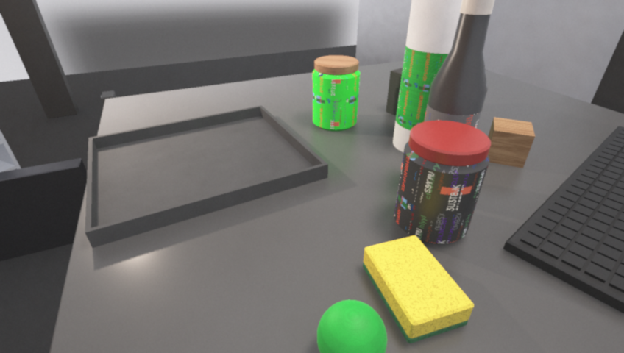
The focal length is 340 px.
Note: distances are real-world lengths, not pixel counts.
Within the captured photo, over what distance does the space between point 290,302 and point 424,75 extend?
346mm

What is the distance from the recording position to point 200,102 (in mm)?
739

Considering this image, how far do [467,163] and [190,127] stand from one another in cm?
47.2

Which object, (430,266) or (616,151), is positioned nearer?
(430,266)

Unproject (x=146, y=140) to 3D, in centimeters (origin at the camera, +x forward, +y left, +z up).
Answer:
(58.2, 27.9, 6.2)

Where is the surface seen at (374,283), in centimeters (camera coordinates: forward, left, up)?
(32.3, -5.8, -10.0)

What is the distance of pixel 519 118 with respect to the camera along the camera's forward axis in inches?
25.84

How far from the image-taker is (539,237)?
1.176ft

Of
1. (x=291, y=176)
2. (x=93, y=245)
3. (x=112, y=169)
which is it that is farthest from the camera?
(x=112, y=169)

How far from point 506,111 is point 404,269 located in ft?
1.749

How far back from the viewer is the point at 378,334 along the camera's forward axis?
0.237 metres

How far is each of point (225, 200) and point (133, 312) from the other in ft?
0.517

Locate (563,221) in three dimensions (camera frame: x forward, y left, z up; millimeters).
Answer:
(376, -275, -49)

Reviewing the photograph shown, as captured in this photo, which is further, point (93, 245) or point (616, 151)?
point (616, 151)

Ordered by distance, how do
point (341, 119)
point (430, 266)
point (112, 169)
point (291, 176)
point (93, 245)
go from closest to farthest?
point (430, 266) < point (93, 245) < point (291, 176) < point (112, 169) < point (341, 119)

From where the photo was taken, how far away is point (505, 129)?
0.496 meters

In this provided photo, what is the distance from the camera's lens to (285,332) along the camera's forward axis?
11.23 inches

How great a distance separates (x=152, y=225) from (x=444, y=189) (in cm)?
31.6

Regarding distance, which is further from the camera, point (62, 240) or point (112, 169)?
point (62, 240)

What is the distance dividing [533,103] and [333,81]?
1.511 ft

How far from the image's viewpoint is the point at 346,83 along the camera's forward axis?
1.851 feet

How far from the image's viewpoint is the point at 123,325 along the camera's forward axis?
0.292 meters

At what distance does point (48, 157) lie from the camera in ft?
7.729
